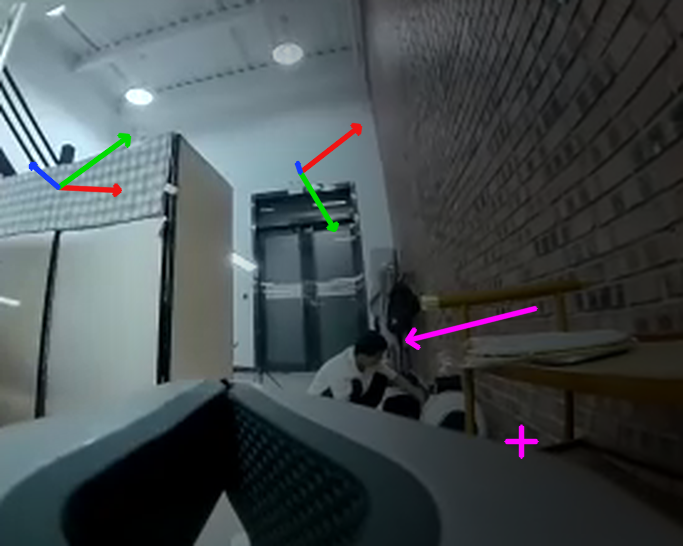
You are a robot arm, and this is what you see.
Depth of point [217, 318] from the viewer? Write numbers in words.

Two hundred twenty-five centimetres

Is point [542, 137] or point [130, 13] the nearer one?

Point [542, 137]

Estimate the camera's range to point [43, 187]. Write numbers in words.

One hundred ninety-two centimetres

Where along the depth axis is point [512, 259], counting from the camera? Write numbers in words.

One hundred forty-one centimetres

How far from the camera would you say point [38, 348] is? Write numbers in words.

One hundred seventy-six centimetres

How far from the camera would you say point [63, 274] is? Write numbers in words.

One hundred eighty-one centimetres

